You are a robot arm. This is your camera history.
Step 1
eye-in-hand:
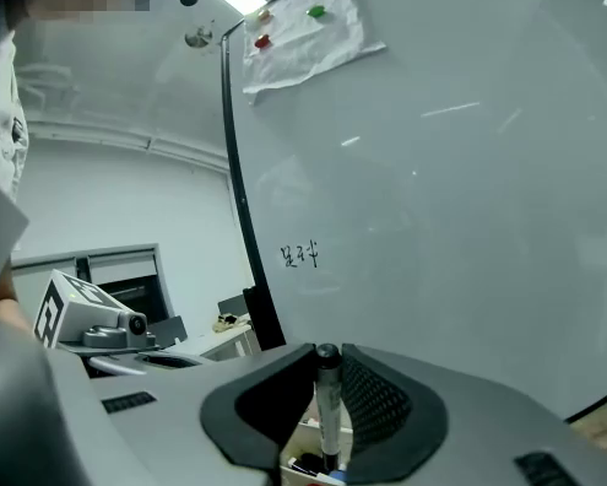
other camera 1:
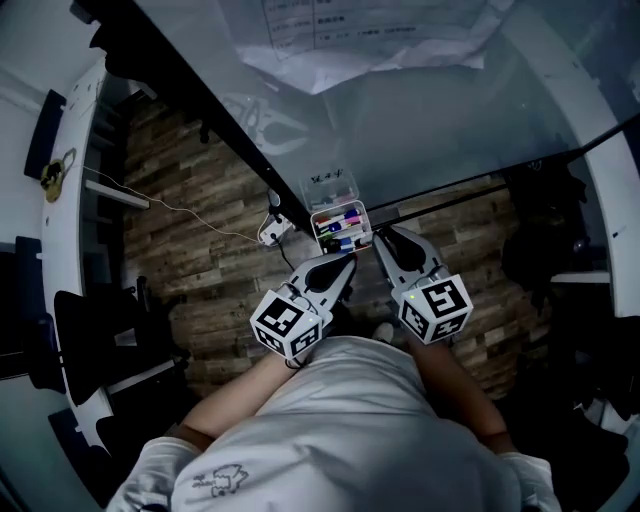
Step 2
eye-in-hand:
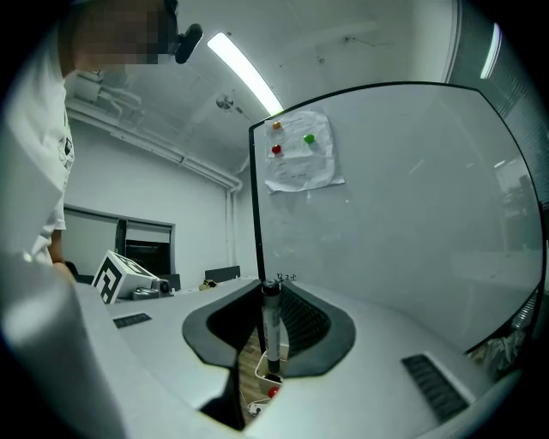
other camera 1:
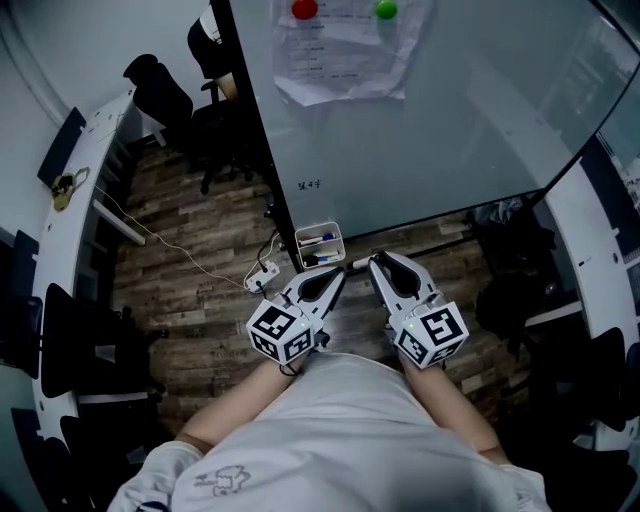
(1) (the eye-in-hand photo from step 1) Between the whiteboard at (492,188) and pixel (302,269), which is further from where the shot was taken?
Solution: pixel (302,269)
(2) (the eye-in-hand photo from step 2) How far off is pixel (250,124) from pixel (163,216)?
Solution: around 222.6 cm
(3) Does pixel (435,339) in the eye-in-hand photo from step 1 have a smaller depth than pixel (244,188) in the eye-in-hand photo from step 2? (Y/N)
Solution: Y
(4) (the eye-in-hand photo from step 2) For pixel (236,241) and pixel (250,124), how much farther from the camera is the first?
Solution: around 63.7 cm
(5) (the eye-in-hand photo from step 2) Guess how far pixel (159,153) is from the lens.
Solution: around 147.4 cm
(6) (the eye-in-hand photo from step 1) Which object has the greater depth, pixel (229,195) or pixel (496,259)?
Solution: pixel (229,195)
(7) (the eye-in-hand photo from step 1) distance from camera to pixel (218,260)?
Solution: around 230.0 cm
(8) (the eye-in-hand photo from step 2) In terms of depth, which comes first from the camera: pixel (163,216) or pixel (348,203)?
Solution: pixel (348,203)
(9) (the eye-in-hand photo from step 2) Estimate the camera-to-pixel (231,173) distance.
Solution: around 261.1 cm
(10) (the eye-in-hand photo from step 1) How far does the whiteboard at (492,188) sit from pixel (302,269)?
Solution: around 21.0 cm
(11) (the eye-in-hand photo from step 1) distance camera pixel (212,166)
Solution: around 242.3 cm
